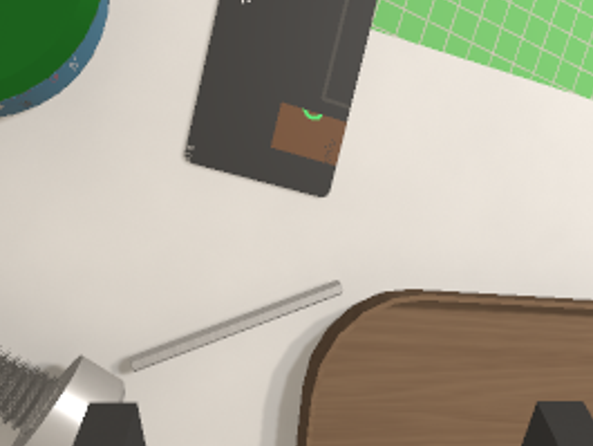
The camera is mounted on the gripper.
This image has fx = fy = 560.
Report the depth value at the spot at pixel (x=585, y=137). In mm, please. Depth: 240 mm.
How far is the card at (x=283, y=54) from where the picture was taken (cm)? It's roughly 20 cm from the lens.
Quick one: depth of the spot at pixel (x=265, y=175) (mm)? Approximately 203 mm.
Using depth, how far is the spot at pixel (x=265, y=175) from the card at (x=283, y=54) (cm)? It's about 4 cm.
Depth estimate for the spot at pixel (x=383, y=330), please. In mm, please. Close to 218 mm.
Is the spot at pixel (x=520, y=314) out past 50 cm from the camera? no
